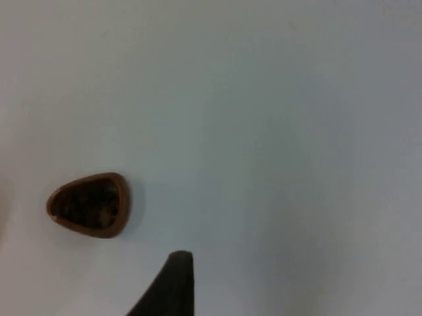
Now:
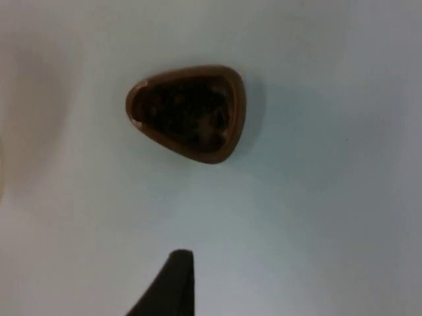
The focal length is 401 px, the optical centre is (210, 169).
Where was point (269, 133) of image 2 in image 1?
[149, 214]
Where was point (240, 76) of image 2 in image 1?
[127, 180]
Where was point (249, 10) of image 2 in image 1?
[130, 141]
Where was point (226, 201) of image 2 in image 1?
[121, 266]
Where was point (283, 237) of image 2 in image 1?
hidden
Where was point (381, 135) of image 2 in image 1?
[222, 205]
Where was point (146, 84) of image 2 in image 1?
[60, 190]
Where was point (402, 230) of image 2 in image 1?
[246, 267]
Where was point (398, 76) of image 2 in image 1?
[227, 168]
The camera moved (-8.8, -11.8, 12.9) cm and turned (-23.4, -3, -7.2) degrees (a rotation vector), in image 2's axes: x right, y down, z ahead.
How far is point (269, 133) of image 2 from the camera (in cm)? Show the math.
Match in image 1: (149, 214)
Lens distortion: small
With the camera's turn undone = (149, 214) rotated by (23.4, 3, 7.2) degrees = (174, 40)
Parallax in x = 174 - 269 = -95 px
Pixels from centre = 174 - 210 = -36 px
Depth = (focal length * move right - pixels from centre * move ahead) / parallax = (401 * (-8.8) - (-36) * 12.9) / (-95) = (-3528.8 - (-464.4)) / (-95) = -3064.4 / (-95) = 32.3 cm
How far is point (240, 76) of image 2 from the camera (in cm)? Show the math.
Match in image 1: (127, 180)
Lens distortion: small
With the camera's turn undone = (127, 180) rotated by (23.4, 3, 7.2) degrees = (153, -1)
Parallax in x = 153 - 240 = -87 px
Pixels from centre = 153 - 210 = -57 px
Depth = (focal length * move right - pixels from centre * move ahead) / parallax = (401 * (-8.8) - (-57) * 12.9) / (-87) = (-3528.8 - (-735.3)) / (-87) = -2793.5 / (-87) = 32.1 cm
